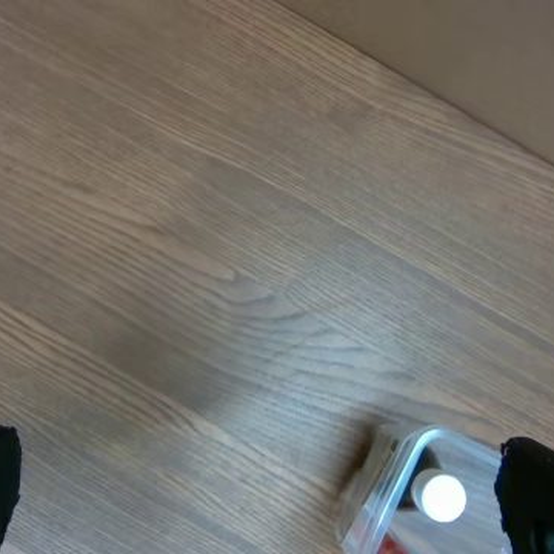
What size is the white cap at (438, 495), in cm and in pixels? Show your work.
Real size ≈ 3.0 cm
Opposite edges: (423, 511), (456, 478)
Apparent size = sqrt((456 - 423)^2 + (511 - 478)^2) = 47 px
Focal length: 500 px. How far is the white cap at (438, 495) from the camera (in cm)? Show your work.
Depth = focal length * real size / apparent size = 500 * 3.0 / 47 = 31.9 cm
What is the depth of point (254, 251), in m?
0.450
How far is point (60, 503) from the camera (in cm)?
40.2
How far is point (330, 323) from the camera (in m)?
0.448
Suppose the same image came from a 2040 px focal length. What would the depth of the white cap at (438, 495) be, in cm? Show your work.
Depth = focal length * real size / apparent size = 2040 * 3.0 / 47 = 130.2 cm
